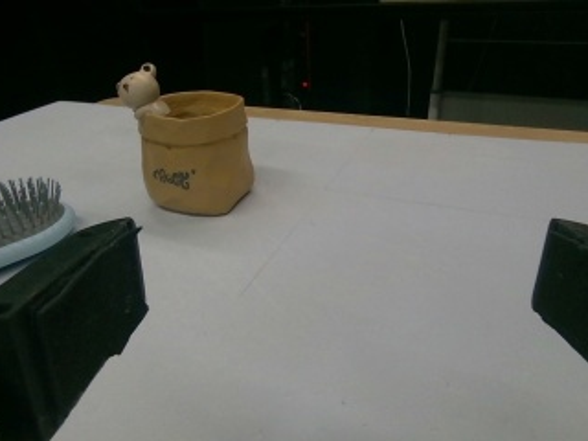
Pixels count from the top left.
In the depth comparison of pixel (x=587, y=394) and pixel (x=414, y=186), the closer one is pixel (x=587, y=394).
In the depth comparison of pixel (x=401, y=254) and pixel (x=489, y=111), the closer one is pixel (x=401, y=254).
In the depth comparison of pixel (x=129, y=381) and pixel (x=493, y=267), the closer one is pixel (x=129, y=381).
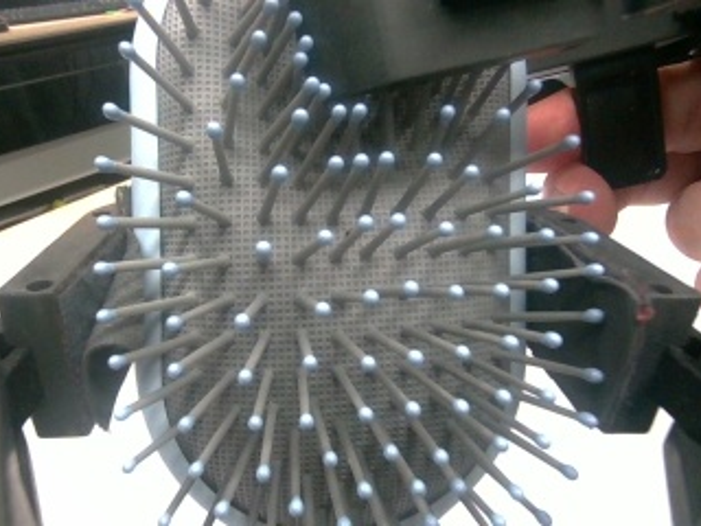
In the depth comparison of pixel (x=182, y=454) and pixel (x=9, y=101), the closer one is pixel (x=182, y=454).
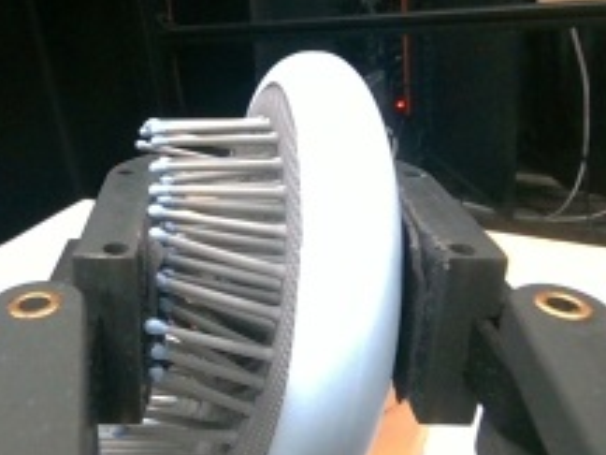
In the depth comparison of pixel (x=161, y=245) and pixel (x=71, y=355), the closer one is pixel (x=71, y=355).
